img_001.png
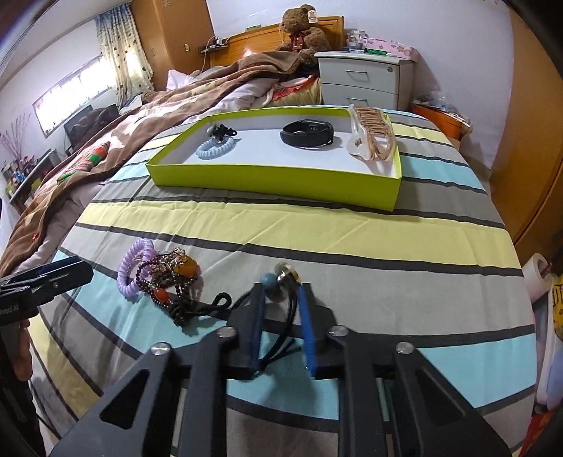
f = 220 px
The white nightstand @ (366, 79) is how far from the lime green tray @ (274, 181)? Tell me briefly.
Best guess: 91.5 centimetres.
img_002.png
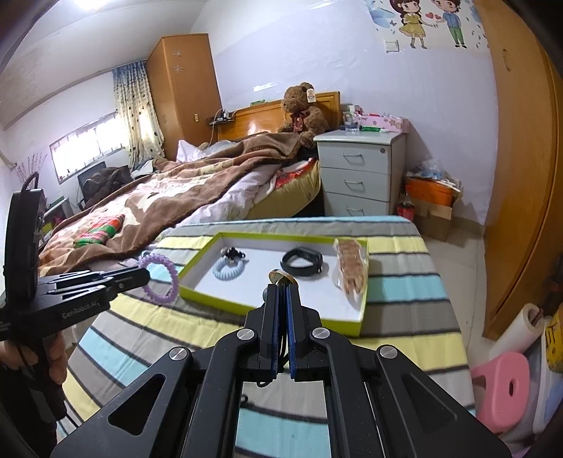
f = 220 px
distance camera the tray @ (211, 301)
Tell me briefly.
Roughly 28.2 centimetres.
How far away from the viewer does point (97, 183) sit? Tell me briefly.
That's 172.0 centimetres.
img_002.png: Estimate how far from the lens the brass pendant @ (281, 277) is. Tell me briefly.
Its depth is about 13.0 centimetres.
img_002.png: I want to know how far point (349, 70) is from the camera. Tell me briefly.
I'd say 108.1 centimetres.
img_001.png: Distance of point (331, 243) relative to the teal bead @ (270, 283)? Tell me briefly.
I get 5.4 centimetres.
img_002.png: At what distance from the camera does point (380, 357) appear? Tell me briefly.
6.1 centimetres, roughly.
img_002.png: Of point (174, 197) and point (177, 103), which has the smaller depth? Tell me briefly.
Point (174, 197) is in front.
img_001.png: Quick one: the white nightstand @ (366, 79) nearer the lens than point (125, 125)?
Yep.
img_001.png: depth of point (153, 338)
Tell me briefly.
Approximately 12.1 centimetres.
